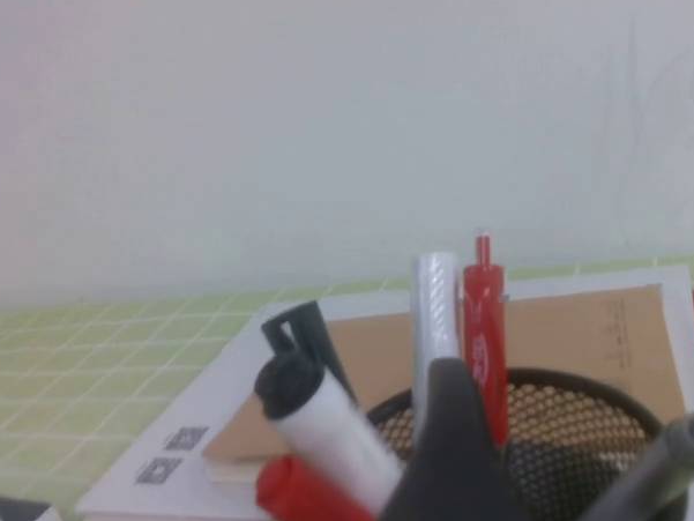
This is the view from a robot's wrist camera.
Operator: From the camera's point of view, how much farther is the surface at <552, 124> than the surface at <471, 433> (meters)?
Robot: Approximately 0.391 m.
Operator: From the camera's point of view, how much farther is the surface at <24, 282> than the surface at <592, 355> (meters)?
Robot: Approximately 0.399 m.
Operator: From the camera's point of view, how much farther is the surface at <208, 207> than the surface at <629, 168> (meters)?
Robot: Approximately 0.142 m.
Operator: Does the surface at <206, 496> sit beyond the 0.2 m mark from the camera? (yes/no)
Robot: Yes.
